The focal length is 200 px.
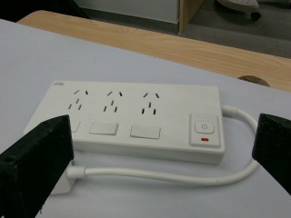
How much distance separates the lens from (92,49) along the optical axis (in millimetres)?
344

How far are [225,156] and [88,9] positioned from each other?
1.710 m

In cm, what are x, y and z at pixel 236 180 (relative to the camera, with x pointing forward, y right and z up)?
(18.2, 8.4, -6.6)

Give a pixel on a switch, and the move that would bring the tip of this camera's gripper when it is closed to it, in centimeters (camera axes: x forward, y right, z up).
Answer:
[204, 126], offset (8.2, 4.9, -1.1)

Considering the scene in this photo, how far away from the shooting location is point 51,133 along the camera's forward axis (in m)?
0.075

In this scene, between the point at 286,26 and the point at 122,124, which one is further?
the point at 286,26

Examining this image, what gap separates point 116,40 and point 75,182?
0.935 feet

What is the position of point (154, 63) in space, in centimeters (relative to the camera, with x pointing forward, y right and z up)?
(30.2, 1.3, 6.9)

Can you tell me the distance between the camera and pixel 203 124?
0.641 ft

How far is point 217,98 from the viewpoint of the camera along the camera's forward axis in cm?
21.7

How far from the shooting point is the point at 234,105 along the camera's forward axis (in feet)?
0.787

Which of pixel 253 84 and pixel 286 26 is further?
pixel 286 26

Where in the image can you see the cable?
(166, 174)

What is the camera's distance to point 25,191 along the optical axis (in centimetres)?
6.1

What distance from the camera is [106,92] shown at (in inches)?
9.48

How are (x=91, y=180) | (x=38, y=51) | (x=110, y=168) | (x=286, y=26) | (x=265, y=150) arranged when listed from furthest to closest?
(x=286, y=26) → (x=38, y=51) → (x=91, y=180) → (x=110, y=168) → (x=265, y=150)

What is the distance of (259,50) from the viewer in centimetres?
121.2

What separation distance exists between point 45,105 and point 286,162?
0.239 meters

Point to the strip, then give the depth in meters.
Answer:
[135,120], 0.211 meters

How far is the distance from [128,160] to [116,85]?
0.092 metres
